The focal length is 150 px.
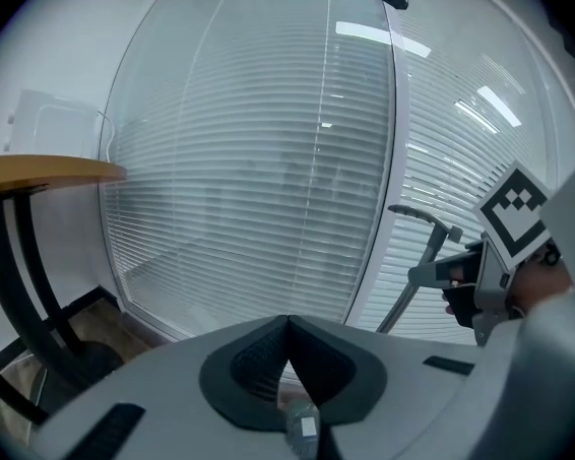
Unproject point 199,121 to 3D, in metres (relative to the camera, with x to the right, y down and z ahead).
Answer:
(-0.217, -0.273, 0.310)

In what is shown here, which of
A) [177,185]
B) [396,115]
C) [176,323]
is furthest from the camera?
[176,323]

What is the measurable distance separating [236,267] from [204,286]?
145 millimetres

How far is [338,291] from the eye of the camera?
1.147ft

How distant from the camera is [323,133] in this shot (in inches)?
11.12

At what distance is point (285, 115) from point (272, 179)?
0.141 metres

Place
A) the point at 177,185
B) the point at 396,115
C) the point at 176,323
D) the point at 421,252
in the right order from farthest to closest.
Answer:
the point at 176,323 > the point at 177,185 > the point at 421,252 > the point at 396,115

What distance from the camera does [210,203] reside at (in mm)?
354

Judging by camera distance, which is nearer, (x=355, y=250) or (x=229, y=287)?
(x=355, y=250)

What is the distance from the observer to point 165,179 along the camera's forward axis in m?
0.359

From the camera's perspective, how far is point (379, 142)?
266mm

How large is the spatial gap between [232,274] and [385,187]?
42.5 cm

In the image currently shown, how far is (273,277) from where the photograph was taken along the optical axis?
0.372m

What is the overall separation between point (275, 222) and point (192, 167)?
258 millimetres

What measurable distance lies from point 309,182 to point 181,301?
0.577 m

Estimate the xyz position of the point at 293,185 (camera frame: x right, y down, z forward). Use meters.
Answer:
(0.012, -0.094, 0.316)

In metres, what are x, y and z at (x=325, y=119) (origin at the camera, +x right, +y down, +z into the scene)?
(0.077, -0.228, 0.275)

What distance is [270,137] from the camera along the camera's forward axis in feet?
0.985

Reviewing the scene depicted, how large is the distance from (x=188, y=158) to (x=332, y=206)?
1.221 ft

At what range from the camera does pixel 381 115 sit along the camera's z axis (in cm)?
25.2

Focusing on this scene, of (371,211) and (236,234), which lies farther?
(236,234)

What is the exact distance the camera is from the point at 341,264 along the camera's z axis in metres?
0.335

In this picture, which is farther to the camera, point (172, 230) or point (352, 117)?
point (172, 230)
